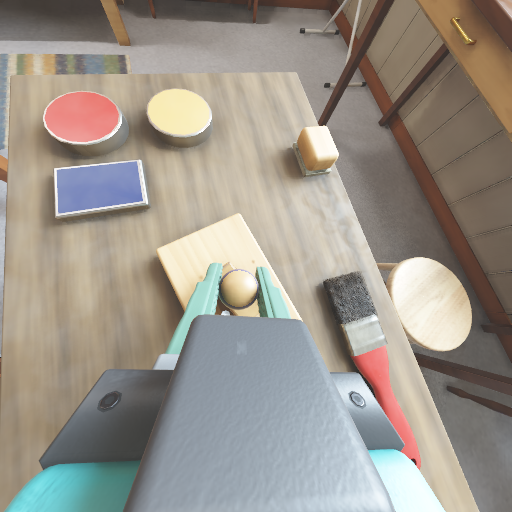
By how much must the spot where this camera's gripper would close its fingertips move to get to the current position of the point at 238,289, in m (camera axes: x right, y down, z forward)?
(0.004, 0.007, -0.043)

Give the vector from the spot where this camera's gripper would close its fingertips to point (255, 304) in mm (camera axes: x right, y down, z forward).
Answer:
(15, 33, 15)

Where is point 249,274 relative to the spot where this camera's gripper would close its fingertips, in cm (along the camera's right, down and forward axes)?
(1.1, -0.2, -3.3)

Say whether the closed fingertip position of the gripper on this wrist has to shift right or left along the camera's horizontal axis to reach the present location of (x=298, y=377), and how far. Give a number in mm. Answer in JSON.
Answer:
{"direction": "right", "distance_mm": 24}

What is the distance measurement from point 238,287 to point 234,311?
0.208 ft

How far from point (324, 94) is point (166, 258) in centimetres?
185.6

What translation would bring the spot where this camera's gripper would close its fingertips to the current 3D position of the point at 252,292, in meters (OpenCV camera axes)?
(0.013, 0.011, -0.038)

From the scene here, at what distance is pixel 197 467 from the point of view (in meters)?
0.022

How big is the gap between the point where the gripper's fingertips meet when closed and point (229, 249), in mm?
56

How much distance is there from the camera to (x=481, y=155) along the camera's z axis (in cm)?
100.2

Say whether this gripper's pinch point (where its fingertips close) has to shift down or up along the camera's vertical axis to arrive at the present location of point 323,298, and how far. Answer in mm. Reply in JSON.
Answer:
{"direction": "down", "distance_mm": 41}

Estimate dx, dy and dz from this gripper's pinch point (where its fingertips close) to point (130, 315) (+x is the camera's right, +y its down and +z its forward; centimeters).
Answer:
(-12.5, 5.1, 3.5)

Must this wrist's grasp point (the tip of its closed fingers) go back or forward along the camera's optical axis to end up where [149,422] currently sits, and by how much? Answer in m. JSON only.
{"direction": "back", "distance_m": 0.125}

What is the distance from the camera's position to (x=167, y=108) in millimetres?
255

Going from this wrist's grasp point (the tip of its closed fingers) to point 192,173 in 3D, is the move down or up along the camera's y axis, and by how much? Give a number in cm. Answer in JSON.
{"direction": "up", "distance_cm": 13.4}

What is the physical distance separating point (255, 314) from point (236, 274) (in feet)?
0.222

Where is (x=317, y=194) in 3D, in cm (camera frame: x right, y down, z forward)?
(9.6, -9.6, 28.1)

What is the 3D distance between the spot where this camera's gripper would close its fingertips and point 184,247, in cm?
8.2

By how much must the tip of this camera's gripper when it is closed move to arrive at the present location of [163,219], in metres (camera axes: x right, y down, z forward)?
(-0.105, -0.063, 0.068)

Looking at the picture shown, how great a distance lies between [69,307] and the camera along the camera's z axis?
0.196 metres
